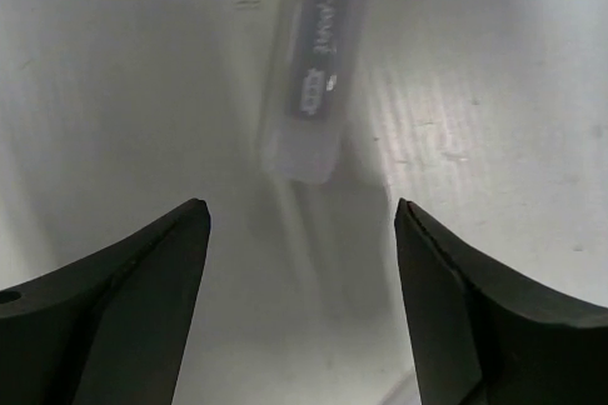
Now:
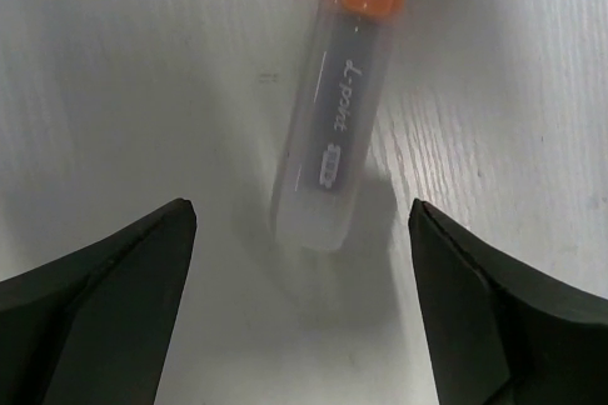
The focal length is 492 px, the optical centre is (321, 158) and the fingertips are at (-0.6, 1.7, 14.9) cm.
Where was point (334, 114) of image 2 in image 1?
[314, 36]
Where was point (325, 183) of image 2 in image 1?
[307, 109]
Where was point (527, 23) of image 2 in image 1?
out of view
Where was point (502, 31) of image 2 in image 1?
out of view
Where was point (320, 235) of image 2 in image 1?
[307, 166]
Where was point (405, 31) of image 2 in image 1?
out of view
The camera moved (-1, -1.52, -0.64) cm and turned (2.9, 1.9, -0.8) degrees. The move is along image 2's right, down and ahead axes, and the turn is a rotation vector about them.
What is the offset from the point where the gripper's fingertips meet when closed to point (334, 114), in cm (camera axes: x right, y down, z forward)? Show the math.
Same point in image 1: (314, 36)
Lens distortion: small
Corrected for the turn = (314, 36) rotated by (-2.9, -1.9, 0.8) degrees = (299, 62)
Parallax in y = 62 − 114 = -52 px
Pixels from centre = 62 − 158 = -96 px
Depth = (focal length × move down − pixels from centre × move ahead) / parallax = (492 × (-1.52) − (-96) × (-0.64)) / (-52) = (-747.84 − 61.44) / (-52) = -809.28 / (-52) = 15.6 cm
Right of the camera = (x − centre x) × depth / focal length = (334 − 321) × 15.6 / 492 = 0.4 cm
Down from the camera = (y − centre y) × depth / focal length = (114 − 158) × 15.6 / 492 = -1.4 cm
Offset = (right, down, depth) − fingertips = (0.4, -1.4, 15.6) − (-0.6, 1.7, 14.9) = (1.0, -3.1, 0.7) cm
Is that point where the fingertips would close? no
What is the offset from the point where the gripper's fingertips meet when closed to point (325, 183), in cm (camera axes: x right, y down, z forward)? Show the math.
Same point in image 1: (307, 109)
Lens distortion: small
Corrected for the turn = (307, 109) rotated by (-2.9, -1.9, 0.8) degrees = (291, 134)
Parallax in y = 134 − 183 = -49 px
Pixels from centre = 134 − 158 = -24 px
Depth = (focal length × move down − pixels from centre × move ahead) / parallax = (492 × (-1.52) − (-24) × (-0.64)) / (-49) = (-747.84 − 15.36) / (-49) = -763.2 / (-49) = 15.6 cm
Right of the camera = (x − centre x) × depth / focal length = (325 − 321) × 15.6 / 492 = 0.1 cm
Down from the camera = (y − centre y) × depth / focal length = (183 − 158) × 15.6 / 492 = 0.8 cm
Offset = (right, down, depth) − fingertips = (0.1, 0.8, 15.6) − (-0.6, 1.7, 14.9) = (0.7, -0.9, 0.7) cm
Is that point where the fingertips would close? maybe
